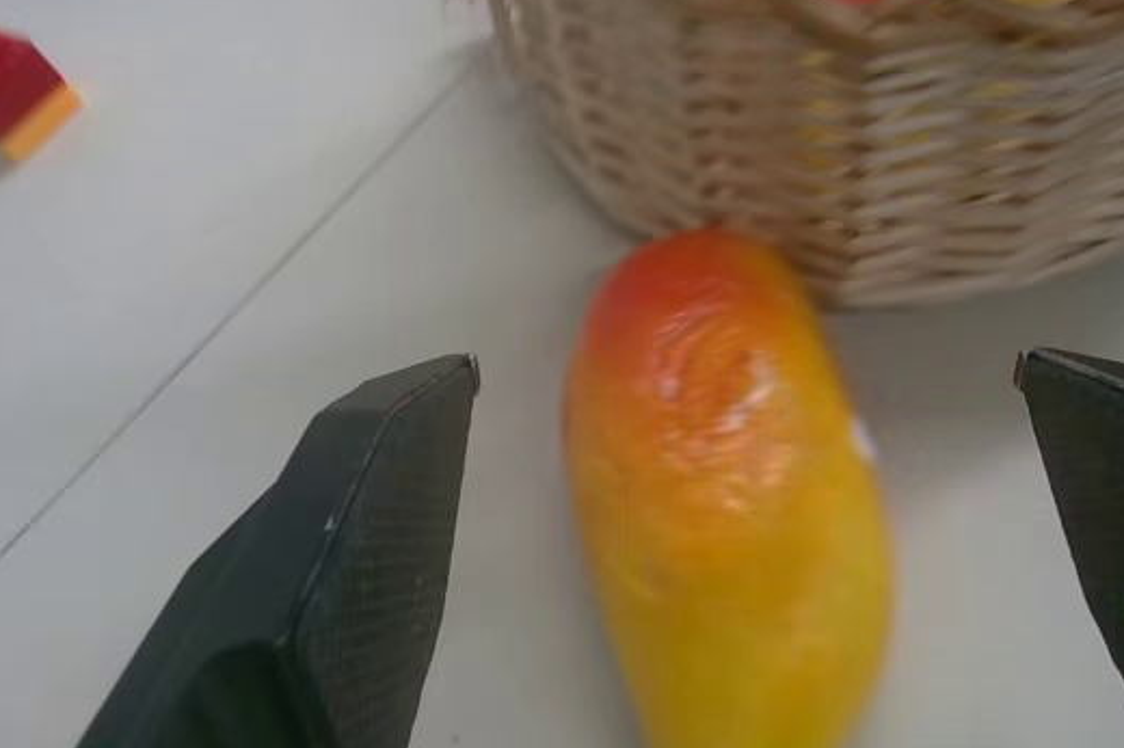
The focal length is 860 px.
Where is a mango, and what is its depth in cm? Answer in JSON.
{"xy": [731, 513], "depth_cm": 14.1}
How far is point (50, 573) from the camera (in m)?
0.20
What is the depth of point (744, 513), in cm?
14.1
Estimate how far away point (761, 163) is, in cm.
17.6
